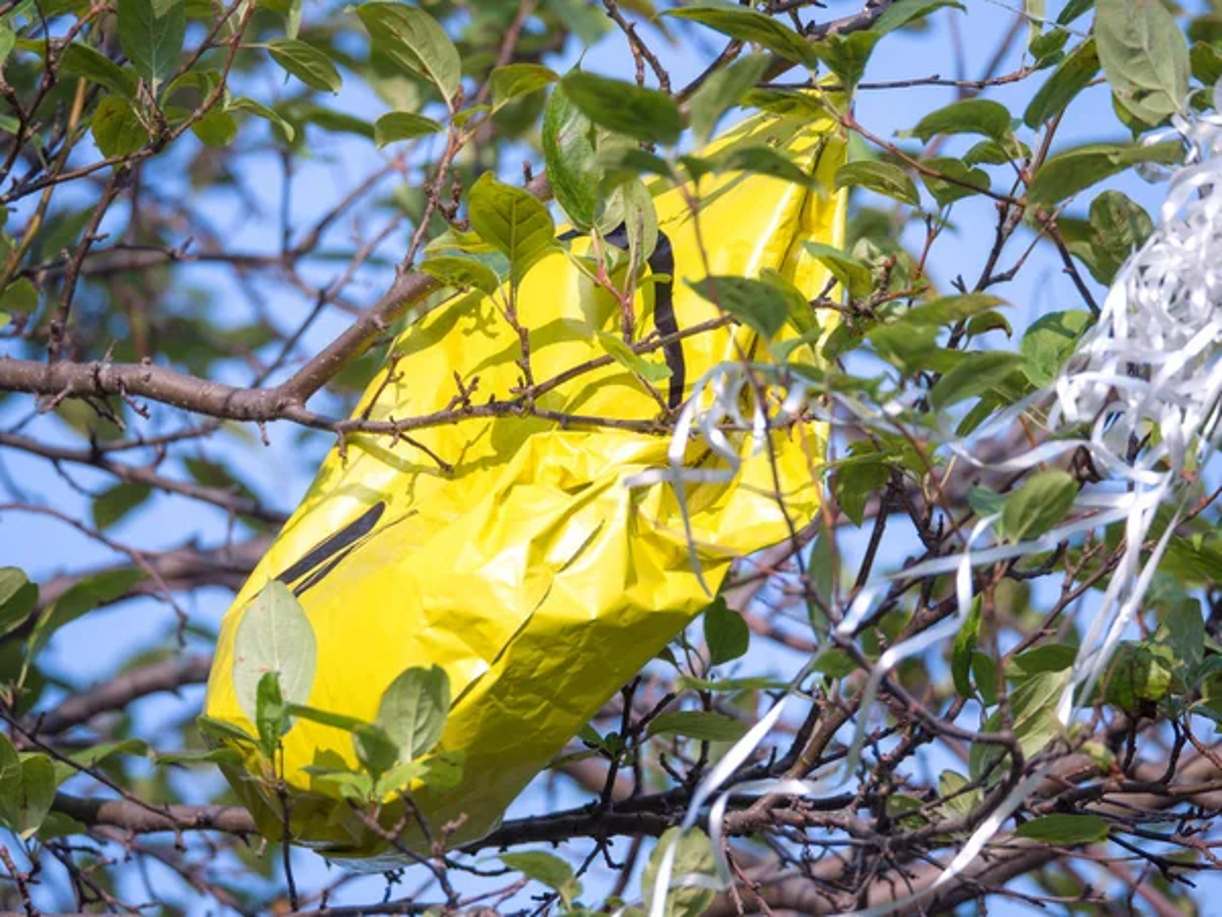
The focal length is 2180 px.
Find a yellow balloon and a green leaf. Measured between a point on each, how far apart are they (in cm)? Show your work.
Yellow balloon: pixel (530, 512), depth ≈ 100.6 cm
Green leaf: pixel (1094, 168), depth ≈ 93.7 cm
Gap in the image plane ≈ 28.8 cm
Depth gap = 100.6 - 93.7 = 6.9 cm
Total distance = √(gap in the image plane² + depth gap²) = √(28.8² + 6.9²) = 29.6 cm
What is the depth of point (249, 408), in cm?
114.8
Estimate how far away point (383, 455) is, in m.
1.104
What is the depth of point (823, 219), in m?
1.059
